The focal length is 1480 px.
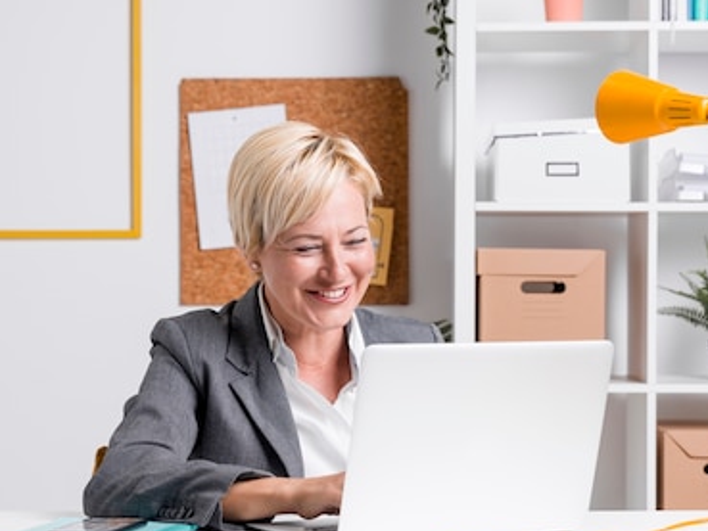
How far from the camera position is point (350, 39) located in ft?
11.9

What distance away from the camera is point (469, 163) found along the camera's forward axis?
3.28 meters

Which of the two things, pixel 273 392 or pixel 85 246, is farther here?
pixel 85 246

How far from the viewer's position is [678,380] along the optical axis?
337 cm

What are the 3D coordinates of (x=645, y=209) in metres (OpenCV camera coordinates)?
(0.64, -0.12, 3.26)

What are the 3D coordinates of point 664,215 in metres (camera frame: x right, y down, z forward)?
(0.76, -0.12, 3.61)

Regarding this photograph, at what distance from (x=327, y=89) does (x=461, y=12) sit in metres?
0.48

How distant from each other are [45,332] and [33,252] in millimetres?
200

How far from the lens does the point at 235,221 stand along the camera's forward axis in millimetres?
2337

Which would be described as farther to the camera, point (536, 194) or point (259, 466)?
point (536, 194)

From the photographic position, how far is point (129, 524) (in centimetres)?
181

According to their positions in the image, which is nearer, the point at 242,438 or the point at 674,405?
the point at 242,438

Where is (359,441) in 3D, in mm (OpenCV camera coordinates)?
(6, 194, 1626)

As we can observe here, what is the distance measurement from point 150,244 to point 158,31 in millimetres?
523

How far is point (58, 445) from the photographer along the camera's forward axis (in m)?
3.66

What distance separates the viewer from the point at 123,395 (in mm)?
3668

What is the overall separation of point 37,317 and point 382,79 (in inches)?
40.5

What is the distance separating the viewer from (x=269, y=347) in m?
2.30

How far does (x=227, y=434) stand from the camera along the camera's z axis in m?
2.21

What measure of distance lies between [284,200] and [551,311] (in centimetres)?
118

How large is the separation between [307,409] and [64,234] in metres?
1.50
